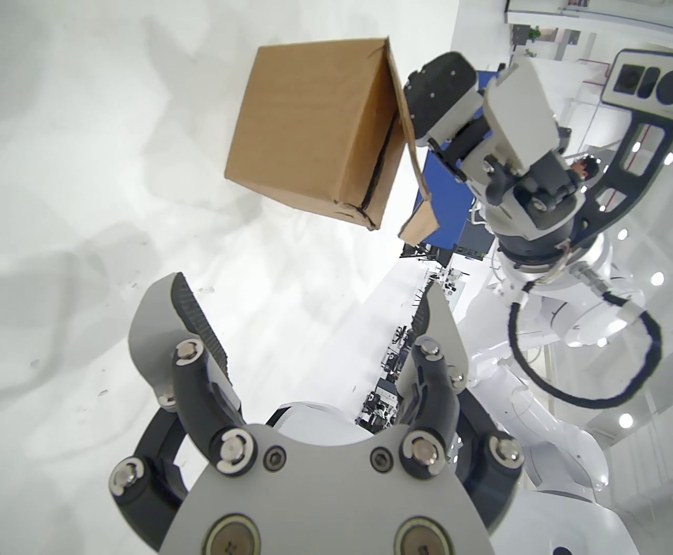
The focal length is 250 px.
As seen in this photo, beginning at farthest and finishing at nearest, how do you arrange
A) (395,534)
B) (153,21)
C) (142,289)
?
(142,289), (153,21), (395,534)

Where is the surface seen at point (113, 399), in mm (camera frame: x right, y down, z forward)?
(-126, 67, 140)

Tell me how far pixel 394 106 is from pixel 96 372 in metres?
0.21

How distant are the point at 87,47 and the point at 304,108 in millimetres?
90

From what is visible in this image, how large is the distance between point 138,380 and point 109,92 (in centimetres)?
15.2

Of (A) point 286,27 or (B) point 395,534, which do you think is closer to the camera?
(B) point 395,534

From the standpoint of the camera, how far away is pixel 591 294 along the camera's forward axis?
0.622 feet

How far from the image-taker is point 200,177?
14.2cm

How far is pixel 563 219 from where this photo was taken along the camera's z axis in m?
0.15

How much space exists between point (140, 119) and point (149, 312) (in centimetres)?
9.0

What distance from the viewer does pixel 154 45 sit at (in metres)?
0.10

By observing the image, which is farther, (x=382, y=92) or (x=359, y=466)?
(x=382, y=92)

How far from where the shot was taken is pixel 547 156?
0.424 ft

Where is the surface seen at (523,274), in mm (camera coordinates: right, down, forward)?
(161, -8, 201)

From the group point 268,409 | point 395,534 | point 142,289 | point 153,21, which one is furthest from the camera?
point 268,409

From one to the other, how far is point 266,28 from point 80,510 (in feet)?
1.05

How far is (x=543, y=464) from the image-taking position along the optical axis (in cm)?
44.4

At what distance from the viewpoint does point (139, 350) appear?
7.8 cm

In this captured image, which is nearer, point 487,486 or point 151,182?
point 487,486

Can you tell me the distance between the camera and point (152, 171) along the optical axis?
119mm

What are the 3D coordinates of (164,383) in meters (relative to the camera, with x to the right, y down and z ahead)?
(-0.052, 0.032, 0.078)

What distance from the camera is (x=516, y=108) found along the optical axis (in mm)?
115

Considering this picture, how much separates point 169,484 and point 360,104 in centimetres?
15.9
